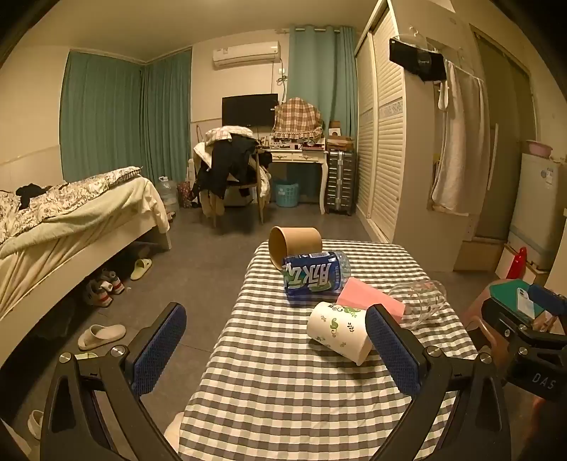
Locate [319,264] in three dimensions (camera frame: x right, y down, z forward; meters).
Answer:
(0.071, 0.035, 0.344)

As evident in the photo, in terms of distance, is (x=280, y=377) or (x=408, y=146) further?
(x=408, y=146)

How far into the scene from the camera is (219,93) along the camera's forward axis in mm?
2361

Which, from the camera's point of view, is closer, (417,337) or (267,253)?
(417,337)

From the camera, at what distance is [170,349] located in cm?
8.5

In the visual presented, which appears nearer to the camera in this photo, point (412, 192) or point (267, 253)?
point (267, 253)

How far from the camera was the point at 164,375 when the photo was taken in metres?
0.659

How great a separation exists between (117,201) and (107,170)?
201.1 cm

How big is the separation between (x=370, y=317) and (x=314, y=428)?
0.159m

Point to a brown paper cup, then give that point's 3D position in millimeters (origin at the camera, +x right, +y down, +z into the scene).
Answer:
[294,245], at (37, 4, 411)

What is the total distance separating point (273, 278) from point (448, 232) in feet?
4.545

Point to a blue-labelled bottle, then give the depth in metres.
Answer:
(315, 277), 0.341 metres

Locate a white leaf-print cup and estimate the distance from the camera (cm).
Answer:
(337, 332), 22.8 cm

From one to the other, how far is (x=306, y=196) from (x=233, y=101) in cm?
157.4

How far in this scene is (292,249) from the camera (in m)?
0.409

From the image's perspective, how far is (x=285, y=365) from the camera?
23.8 cm

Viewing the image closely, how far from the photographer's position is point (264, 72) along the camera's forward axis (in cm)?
216.1

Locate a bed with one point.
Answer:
(71, 220)

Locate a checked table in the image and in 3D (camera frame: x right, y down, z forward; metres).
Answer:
[284, 390], at (0.010, 0.166, 0.206)

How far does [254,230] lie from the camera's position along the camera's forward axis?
1971 mm

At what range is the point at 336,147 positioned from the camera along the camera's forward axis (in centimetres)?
209.6

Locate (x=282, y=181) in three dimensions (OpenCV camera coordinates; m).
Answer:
(0.087, -0.766, 2.632)

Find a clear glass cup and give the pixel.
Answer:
(422, 300)
